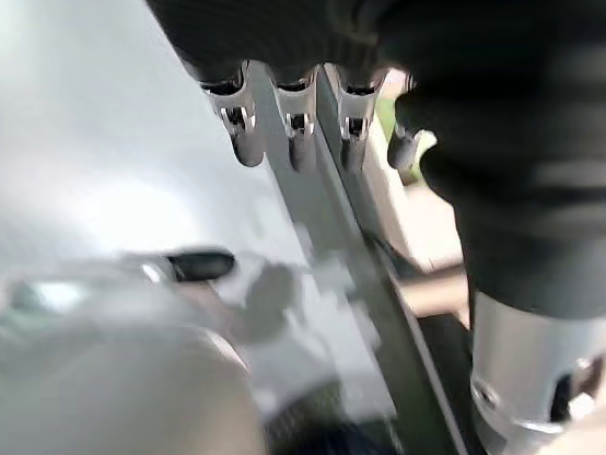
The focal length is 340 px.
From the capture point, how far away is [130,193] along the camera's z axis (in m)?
0.651

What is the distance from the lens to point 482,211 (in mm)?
60

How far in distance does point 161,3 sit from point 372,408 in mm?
804

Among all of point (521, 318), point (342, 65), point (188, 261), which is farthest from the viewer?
point (188, 261)

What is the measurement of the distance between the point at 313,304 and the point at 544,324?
66.7 cm

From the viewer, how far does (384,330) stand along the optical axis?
0.750 meters

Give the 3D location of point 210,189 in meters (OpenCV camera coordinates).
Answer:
(-0.179, -0.072, 0.687)

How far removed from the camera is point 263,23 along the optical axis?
0.234 ft

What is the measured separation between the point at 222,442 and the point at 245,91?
13.9 cm

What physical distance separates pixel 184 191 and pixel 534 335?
671 mm

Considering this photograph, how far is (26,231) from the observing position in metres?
0.607

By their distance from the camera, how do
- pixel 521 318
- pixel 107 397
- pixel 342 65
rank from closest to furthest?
pixel 521 318 < pixel 342 65 < pixel 107 397

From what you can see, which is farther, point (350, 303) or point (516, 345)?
point (350, 303)

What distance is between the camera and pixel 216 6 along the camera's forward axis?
0.231 feet

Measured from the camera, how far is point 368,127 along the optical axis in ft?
0.500

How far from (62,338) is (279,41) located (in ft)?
0.586

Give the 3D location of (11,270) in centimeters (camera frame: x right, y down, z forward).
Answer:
(-47.3, 7.2, 59.5)

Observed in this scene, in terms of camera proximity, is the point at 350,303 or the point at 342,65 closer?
the point at 342,65

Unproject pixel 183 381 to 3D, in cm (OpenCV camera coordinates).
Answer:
(-5.4, 7.0, 15.7)

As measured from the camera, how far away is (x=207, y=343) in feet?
0.659

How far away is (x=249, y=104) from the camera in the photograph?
0.148 meters

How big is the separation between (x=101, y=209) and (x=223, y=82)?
24.09 inches
